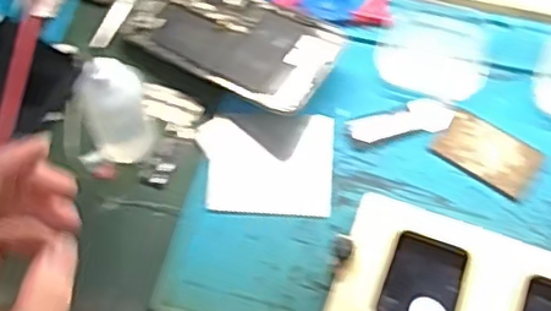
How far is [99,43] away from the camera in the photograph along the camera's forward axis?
477mm

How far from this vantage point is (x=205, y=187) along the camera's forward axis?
423 mm

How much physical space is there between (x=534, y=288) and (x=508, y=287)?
14 millimetres

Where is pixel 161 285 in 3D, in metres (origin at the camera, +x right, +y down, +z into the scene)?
(-0.063, 0.072, 0.396)

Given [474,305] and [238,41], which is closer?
[474,305]

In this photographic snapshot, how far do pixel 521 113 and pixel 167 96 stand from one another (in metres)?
0.224

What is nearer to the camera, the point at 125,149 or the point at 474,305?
the point at 474,305

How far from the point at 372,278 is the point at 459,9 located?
20.7 centimetres

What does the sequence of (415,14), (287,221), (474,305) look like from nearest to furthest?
(474,305) < (287,221) < (415,14)

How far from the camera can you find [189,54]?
0.455m

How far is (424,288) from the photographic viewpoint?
378 mm

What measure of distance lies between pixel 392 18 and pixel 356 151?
98 mm

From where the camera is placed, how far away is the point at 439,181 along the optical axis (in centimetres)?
42.3

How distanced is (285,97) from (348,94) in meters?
0.045

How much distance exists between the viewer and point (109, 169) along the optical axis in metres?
0.434

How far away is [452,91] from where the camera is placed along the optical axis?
1.470ft

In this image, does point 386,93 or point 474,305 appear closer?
point 474,305

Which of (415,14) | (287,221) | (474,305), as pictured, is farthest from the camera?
(415,14)

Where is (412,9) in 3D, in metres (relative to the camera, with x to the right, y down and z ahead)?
(0.092, -0.099, 0.476)

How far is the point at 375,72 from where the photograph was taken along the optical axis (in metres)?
0.449

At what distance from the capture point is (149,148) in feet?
1.442

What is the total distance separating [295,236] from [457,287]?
0.305ft

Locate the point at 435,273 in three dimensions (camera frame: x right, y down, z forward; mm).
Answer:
(85, 63, 381)
